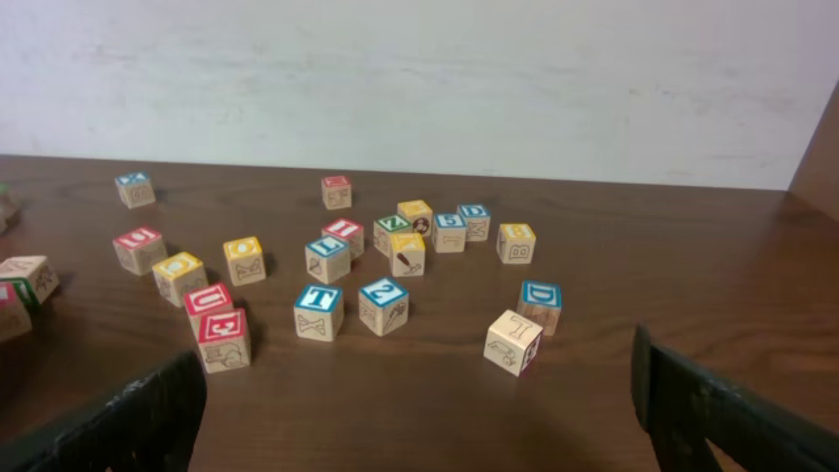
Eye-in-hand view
- Suppose the wrist-camera picture is spun 180 degrees. Of the pale wooden cube near 514,334 or the plain-sided block near 140,247, which ends up closer to the image's top? Answer in JSON.
- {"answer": "the pale wooden cube"}
- Which way, left or right in the camera's view, would the pale block near 319,307 move if kicked on the side turned toward the plain-sided block near 140,247? Answer in JSON.
- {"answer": "right"}
- Swiping the plain-sided block near 140,247 away from the gripper: right or left, from the camera's view? Answer in JSON.
- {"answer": "left"}
- If you push the pale wooden cube near 514,334 sideways from its right side, as seen from the camera, does it move toward the gripper or away from the gripper? Answer in JSON.
- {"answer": "toward the gripper"}
- If you reflected this image in a mirror held along its bottom edge, would the reflection show the pale wooden cube near 514,334 to the left or right of the pale block near 319,307? Answer in JSON.
- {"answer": "right"}
